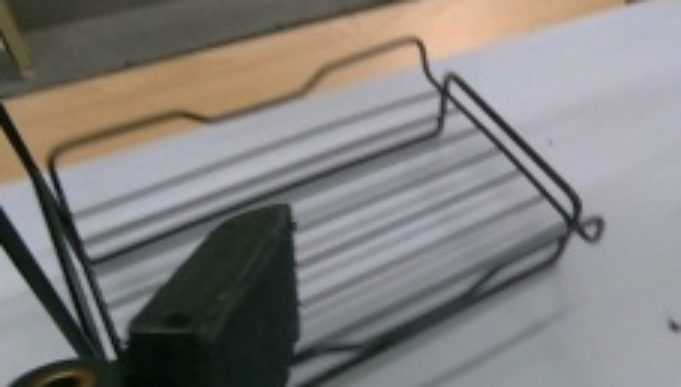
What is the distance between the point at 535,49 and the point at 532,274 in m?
0.195

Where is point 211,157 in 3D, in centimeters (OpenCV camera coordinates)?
(-6.9, -2.0, 37.1)

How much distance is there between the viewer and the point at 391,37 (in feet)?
1.560

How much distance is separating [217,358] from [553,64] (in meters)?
0.403

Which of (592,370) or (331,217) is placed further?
(331,217)

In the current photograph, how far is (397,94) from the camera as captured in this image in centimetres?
40.4

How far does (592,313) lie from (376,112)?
0.173m

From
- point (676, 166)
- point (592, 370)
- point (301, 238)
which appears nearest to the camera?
point (592, 370)

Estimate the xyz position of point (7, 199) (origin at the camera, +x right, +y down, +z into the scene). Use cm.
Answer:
(-16.2, 0.3, 34.4)

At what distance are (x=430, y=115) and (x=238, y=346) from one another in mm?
327

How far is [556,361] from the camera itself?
0.909 ft

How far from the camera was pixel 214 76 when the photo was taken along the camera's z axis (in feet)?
1.455

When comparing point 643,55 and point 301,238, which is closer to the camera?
point 301,238

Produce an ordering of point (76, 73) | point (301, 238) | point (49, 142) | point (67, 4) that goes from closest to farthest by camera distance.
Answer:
point (301, 238) < point (49, 142) < point (76, 73) < point (67, 4)

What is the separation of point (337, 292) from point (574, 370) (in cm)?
11.3

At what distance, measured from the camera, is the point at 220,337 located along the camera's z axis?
2.79 inches

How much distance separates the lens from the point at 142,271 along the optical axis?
0.317 metres

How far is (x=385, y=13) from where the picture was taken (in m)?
0.497

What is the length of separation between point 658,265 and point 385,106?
0.181 metres

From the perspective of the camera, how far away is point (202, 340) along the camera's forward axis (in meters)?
0.068

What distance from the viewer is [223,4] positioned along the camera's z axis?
1.601 metres

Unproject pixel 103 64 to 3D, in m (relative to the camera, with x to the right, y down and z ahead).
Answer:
(-0.486, -0.267, 1.438)

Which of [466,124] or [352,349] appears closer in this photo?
[352,349]
